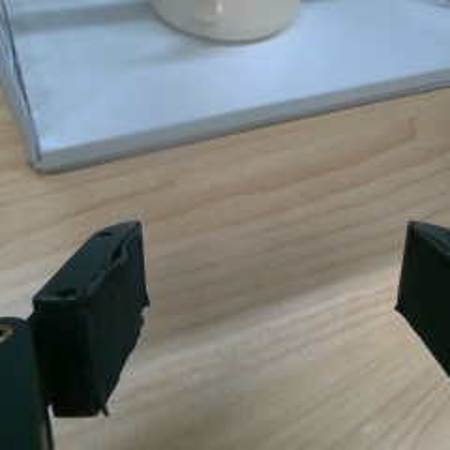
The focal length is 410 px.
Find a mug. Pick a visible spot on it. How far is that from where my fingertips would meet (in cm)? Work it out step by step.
Where the fingertips would meet: at (267, 252), depth ≈ 11.4 cm
Mug: at (214, 19), depth ≈ 21.6 cm
Forward = object depth - fingertip depth = 21.6 - 11.4 = 10.2 cm
Right of the fingertips ≈ -1.9 cm
Down from the fingertips ≈ -11.7 cm
Straight-line distance = √(forward² + right² + down²) = √(10.2² + (-1.9)² + (-11.7)²) = 15.6 cm
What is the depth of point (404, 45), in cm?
22.7
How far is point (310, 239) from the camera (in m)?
0.166
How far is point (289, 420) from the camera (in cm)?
12.6
